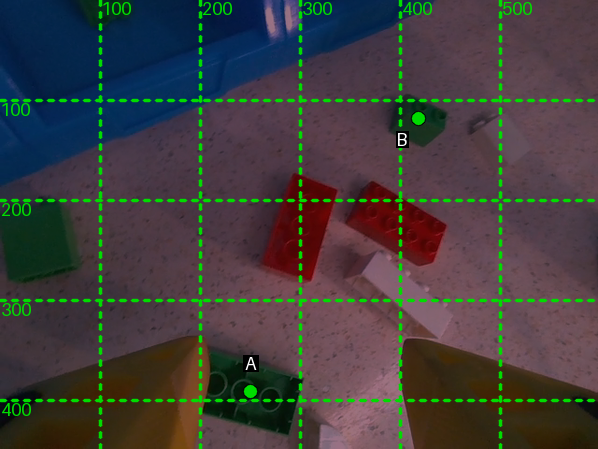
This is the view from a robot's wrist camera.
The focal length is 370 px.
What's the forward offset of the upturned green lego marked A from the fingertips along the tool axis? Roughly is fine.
The upturned green lego marked A: 7 centimetres.
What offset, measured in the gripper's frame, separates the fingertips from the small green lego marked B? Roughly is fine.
The move is 8 centimetres right, 2 centimetres up and 20 centimetres forward.
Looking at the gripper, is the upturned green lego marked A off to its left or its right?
That's left.
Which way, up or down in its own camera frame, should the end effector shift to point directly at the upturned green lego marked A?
It has to go down to point at the upturned green lego marked A.
